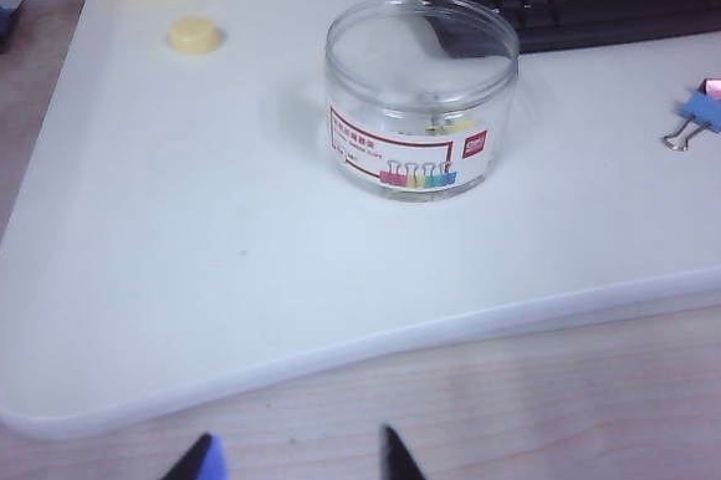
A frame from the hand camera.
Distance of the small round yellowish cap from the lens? approx. 40.2 cm
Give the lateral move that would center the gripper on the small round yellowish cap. 11.0 cm left
